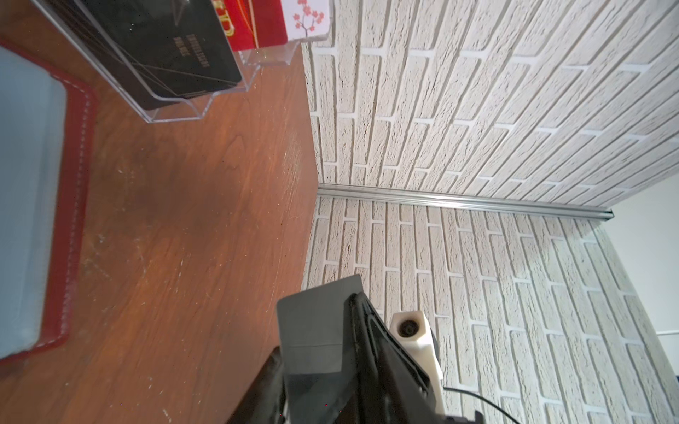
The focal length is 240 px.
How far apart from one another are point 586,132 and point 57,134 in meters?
0.85

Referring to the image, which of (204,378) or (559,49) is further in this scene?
(559,49)

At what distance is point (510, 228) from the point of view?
772 millimetres

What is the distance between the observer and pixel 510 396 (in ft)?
1.88

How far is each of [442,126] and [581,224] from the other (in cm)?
61.7

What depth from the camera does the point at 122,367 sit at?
138 millimetres

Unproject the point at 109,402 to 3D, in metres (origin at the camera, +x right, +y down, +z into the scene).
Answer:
(-0.124, 0.095, 0.132)

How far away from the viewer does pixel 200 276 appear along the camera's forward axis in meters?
0.20

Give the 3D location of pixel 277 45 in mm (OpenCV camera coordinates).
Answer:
(-34, -100, 145)

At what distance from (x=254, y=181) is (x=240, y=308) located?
14.5 centimetres

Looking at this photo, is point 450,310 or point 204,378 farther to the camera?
point 450,310

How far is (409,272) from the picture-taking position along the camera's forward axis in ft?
2.36

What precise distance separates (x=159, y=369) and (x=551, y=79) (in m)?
0.72

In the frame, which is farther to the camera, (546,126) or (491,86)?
(546,126)

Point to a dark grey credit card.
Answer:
(315, 318)

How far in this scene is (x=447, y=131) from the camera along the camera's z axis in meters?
0.60

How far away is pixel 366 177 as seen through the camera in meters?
0.79

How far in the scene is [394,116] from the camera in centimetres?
58.2
